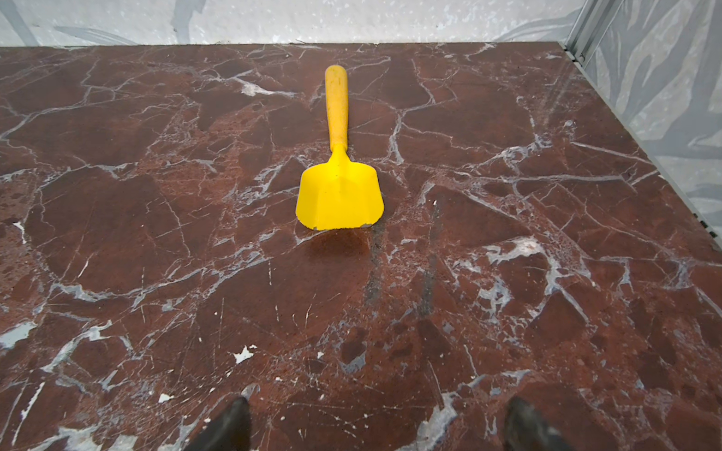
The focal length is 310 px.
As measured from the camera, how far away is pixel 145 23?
0.45 meters

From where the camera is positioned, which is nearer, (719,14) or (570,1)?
(719,14)

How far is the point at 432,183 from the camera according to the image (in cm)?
30.0

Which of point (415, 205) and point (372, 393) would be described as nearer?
point (372, 393)

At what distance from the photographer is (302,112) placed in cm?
35.8

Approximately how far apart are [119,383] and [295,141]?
235 mm

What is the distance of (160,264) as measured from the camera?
0.826ft

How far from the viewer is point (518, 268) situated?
250 mm

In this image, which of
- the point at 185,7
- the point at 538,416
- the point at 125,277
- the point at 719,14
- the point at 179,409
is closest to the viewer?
the point at 538,416

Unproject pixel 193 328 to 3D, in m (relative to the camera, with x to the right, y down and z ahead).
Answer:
(-0.118, 0.068, 0.224)

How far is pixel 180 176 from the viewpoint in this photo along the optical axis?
0.30 meters

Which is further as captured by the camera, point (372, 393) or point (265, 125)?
point (265, 125)

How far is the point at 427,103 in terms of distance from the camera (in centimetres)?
37.1

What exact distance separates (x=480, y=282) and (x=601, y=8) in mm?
464

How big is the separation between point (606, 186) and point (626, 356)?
0.16 meters

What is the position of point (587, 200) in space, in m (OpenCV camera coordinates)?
(0.217, -0.022, 0.290)

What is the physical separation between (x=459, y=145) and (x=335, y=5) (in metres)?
0.28

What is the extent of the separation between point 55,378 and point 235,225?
144 millimetres

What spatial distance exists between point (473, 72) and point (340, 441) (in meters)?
0.41

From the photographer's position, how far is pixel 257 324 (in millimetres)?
224

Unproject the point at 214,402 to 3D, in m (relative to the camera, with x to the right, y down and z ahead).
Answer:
(-0.091, 0.104, 0.197)

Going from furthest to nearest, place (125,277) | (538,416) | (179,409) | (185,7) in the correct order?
(185,7) → (125,277) → (179,409) → (538,416)

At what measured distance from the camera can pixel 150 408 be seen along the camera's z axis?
0.20 metres
